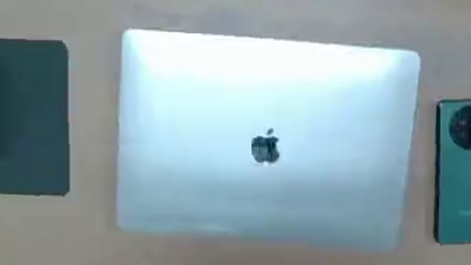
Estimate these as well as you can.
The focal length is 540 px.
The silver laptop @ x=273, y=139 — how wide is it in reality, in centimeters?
20.7 centimetres
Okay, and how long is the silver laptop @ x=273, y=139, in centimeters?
30.2 centimetres
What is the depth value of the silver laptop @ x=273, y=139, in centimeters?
55.8 centimetres
